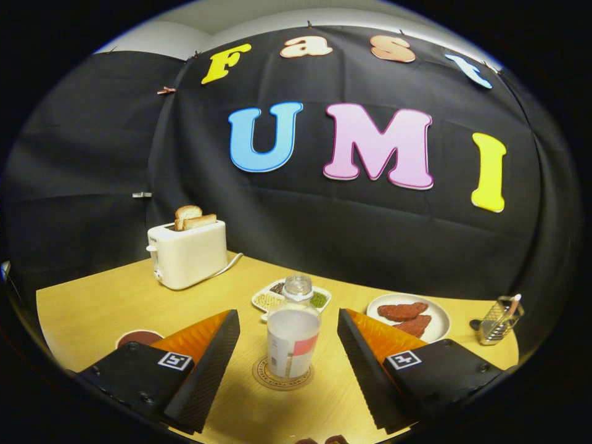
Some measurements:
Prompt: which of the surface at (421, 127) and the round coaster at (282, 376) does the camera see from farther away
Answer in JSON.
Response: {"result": "surface at (421, 127)"}

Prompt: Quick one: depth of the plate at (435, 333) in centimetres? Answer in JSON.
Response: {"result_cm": 27.0}

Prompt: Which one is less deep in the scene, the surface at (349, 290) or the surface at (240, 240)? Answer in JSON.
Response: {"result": "surface at (349, 290)"}

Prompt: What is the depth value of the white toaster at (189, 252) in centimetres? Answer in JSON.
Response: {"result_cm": 43.3}

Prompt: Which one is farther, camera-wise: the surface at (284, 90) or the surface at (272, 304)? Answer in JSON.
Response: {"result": "surface at (284, 90)"}

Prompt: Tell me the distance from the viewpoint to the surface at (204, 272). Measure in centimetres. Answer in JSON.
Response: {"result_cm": 48.6}

